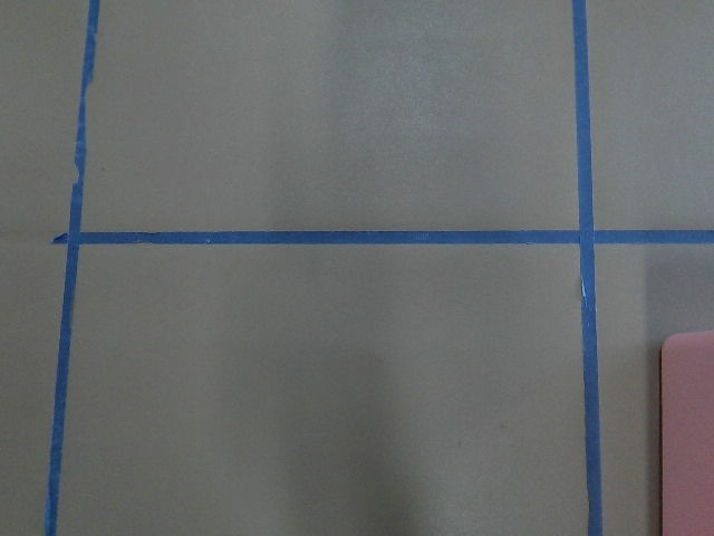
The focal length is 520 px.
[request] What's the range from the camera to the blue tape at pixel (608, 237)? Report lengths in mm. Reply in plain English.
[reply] The depth is 379 mm.
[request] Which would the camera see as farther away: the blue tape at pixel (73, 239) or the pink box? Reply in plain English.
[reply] the blue tape
